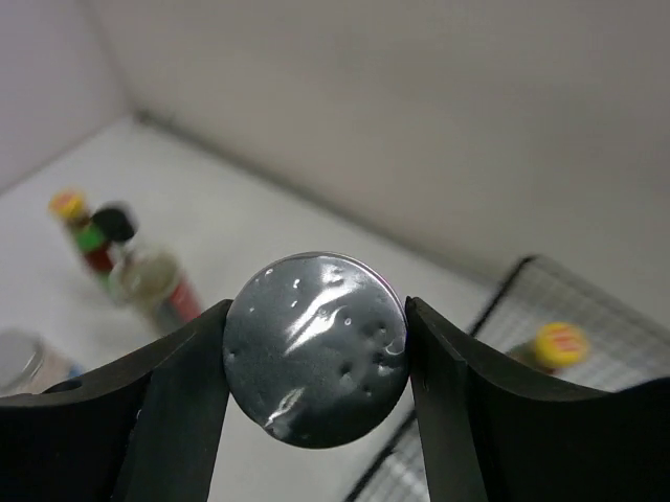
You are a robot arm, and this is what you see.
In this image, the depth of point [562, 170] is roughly 43.9 centimetres.
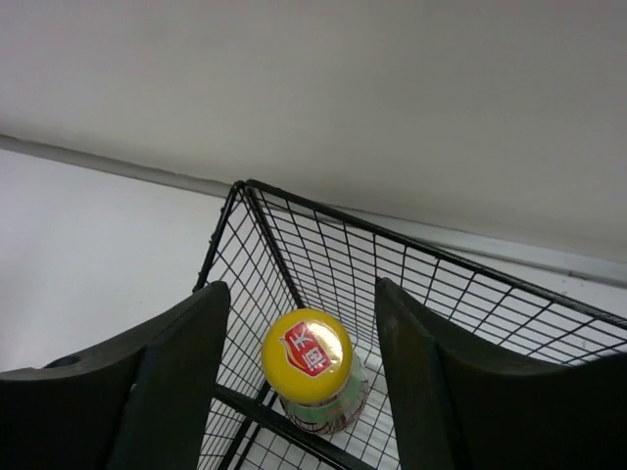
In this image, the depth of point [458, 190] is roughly 36.2 centimetres.
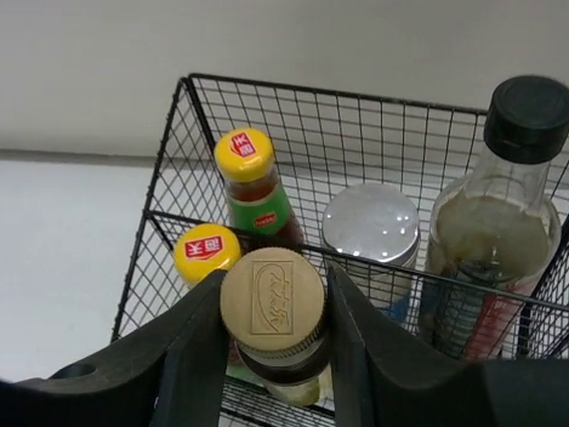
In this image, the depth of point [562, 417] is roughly 3.0 centimetres.
